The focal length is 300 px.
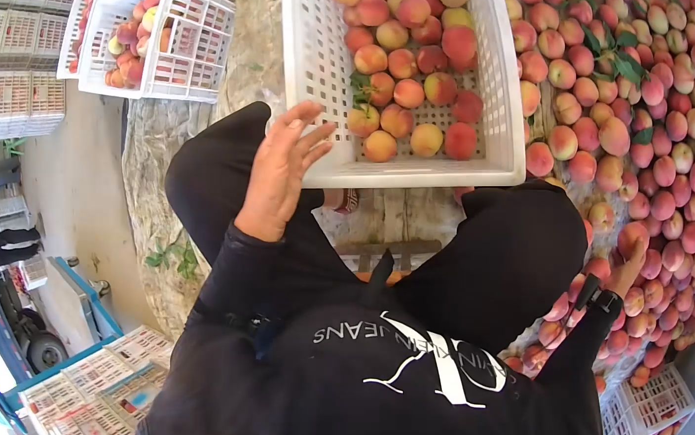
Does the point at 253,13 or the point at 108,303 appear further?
the point at 108,303

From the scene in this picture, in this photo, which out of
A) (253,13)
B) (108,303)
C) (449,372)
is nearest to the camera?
(449,372)

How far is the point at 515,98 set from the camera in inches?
13.19

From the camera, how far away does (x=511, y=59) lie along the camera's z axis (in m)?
0.321

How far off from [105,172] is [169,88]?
84.9cm

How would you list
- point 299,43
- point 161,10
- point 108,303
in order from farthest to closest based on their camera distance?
point 108,303, point 161,10, point 299,43

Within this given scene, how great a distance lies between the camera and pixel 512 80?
0.330m

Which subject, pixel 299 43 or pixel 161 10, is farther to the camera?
pixel 161 10

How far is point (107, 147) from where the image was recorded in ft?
3.483

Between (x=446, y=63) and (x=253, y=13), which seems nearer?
(x=446, y=63)

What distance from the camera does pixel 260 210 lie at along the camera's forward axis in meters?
0.319

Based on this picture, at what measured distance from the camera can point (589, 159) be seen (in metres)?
0.503

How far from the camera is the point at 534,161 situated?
0.557 metres

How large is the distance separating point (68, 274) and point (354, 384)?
188.0 cm

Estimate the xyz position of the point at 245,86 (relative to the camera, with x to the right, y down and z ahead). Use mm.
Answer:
(-293, -377, 783)

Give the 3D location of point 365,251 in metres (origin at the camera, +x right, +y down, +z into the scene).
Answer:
(0.044, 0.086, 0.759)

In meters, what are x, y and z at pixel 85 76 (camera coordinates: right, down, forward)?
(-0.895, -0.459, 0.654)

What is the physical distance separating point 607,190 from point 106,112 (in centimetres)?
188.9

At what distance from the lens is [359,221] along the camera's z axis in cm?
77.5

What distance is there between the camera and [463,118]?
593mm

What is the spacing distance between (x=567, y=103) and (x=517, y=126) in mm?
326

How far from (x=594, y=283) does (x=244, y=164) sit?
61.6 centimetres

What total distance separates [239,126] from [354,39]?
38.7 centimetres
